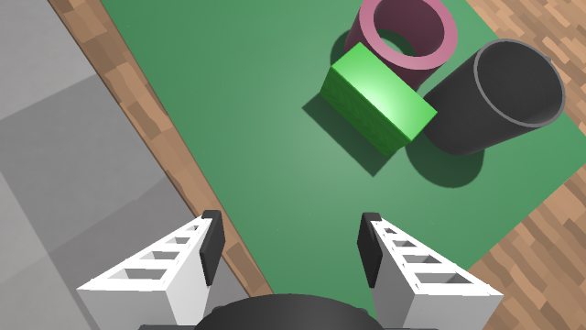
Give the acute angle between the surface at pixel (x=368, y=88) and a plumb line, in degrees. 90
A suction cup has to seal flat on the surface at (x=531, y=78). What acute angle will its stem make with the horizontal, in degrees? 0
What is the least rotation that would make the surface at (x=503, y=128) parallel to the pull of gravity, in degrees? 0
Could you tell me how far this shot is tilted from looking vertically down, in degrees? 17
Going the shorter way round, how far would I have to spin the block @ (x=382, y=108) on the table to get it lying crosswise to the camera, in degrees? 45
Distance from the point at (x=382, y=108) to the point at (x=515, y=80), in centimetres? 15
